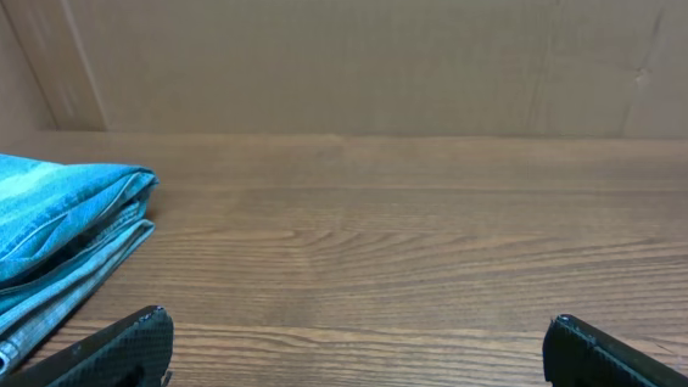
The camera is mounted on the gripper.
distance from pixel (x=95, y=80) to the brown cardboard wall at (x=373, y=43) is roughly 42.3 cm
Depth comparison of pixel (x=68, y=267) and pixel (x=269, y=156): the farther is pixel (x=269, y=156).
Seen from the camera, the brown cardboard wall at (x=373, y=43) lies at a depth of 55.1 cm.
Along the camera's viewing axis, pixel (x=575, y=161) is 52.2 cm out.
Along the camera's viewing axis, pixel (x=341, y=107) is 60.2 cm out.
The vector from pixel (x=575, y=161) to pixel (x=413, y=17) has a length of 29.5 cm.
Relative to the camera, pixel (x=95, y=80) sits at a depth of 61.0 cm.
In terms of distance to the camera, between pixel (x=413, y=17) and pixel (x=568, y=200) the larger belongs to pixel (x=413, y=17).
